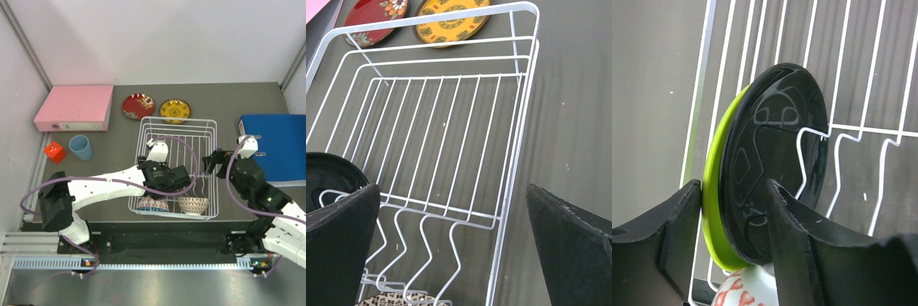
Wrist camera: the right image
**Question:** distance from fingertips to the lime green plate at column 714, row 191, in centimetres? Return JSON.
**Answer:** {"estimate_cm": 1.6}

